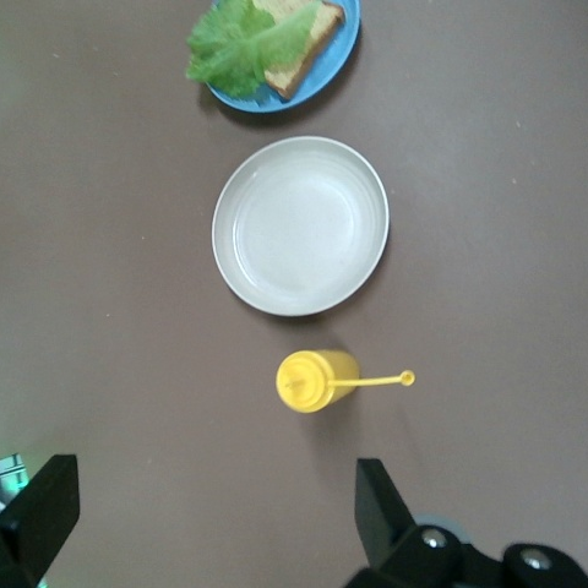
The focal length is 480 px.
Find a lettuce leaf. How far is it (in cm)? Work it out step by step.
Location: (238, 42)
Edge pixels: (191, 49), (304, 49)
Span in the image = 304 - 191 = 113 px
Real span ≈ 13.8 cm
Depth = focal length * real span / span in the image = 480 * 13.8 / 113 = 58.6 cm
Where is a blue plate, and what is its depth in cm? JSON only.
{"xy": [330, 61], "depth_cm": 53.9}
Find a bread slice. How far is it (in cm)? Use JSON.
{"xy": [283, 79], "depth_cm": 54.9}
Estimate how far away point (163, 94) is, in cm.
63.5
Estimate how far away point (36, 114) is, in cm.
71.9
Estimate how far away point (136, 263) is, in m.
0.615
